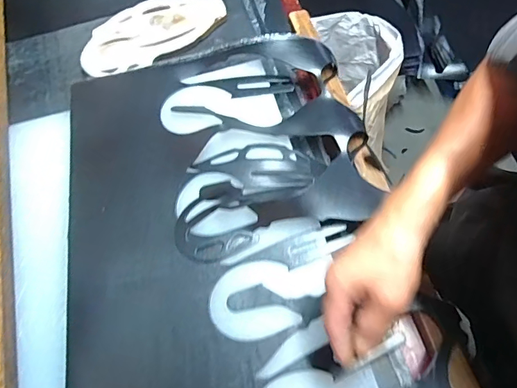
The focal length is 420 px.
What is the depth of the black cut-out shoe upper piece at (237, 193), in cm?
54.4
